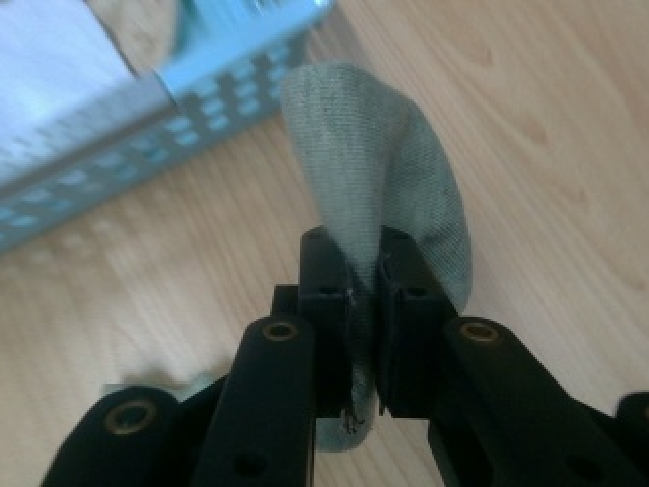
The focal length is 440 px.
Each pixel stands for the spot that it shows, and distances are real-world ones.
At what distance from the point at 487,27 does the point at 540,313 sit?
15.0 centimetres

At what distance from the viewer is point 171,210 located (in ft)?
0.665

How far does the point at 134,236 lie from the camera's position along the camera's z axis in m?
0.199

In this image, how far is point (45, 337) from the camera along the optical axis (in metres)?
0.189

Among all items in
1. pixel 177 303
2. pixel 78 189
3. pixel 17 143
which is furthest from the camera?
pixel 177 303

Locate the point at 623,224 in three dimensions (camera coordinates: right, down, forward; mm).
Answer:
(148, -10, 222)

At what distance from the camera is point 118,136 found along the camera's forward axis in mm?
130

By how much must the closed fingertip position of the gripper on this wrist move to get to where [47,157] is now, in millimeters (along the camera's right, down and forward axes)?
(-83, -31, 8)

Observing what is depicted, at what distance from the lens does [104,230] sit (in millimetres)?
199

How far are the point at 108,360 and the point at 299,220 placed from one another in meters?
0.105

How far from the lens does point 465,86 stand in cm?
22.7

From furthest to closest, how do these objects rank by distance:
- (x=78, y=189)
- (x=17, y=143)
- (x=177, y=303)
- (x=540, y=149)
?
(x=540, y=149) > (x=177, y=303) > (x=78, y=189) > (x=17, y=143)

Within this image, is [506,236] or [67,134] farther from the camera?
[506,236]

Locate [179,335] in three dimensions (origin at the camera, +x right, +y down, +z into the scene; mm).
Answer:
(-65, 41, 194)

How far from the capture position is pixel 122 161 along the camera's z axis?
0.171 m

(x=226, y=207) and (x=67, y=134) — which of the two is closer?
(x=67, y=134)

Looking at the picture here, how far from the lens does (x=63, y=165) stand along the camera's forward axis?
4.99 inches

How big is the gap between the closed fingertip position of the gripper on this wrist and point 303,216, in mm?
98

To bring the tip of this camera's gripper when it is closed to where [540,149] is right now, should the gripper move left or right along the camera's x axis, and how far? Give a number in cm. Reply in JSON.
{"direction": "right", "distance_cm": 10.4}

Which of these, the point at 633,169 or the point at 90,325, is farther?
the point at 633,169

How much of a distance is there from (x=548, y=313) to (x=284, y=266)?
0.126 m

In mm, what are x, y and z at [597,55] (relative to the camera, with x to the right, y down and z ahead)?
(145, -100, 237)

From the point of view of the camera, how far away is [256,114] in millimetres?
202

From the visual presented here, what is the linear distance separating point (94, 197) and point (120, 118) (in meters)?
0.080

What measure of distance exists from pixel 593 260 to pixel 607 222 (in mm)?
22

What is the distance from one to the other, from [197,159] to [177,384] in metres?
0.103

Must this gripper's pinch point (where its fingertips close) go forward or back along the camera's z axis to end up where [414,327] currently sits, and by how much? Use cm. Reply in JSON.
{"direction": "back", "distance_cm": 3.4}
